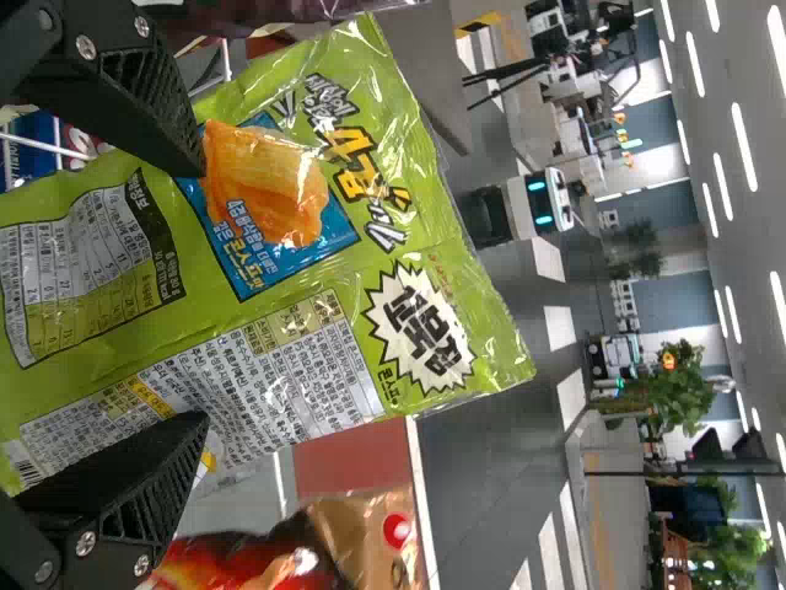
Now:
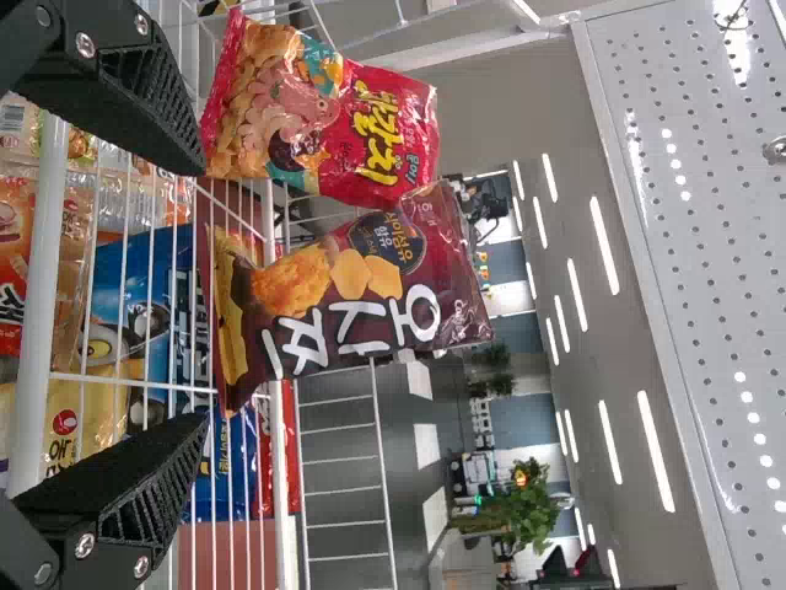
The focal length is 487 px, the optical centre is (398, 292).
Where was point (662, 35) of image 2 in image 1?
out of view
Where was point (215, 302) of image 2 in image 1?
out of view
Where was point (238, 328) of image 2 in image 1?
out of view
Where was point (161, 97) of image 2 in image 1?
on the gripper
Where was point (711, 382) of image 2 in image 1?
out of view
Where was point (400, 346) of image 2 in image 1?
out of view
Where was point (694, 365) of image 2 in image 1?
out of view
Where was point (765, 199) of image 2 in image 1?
out of view
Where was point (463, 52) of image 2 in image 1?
out of view
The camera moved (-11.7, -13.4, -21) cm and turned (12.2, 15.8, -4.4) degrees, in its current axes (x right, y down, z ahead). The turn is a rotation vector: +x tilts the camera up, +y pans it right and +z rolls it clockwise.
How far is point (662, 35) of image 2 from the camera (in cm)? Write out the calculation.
In image 1: out of view, so can't triangulate
Depth by eye ~ 45.0 cm
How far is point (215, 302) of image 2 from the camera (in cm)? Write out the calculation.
In image 1: out of view, so can't triangulate
Depth by eye ~ 38.2 cm
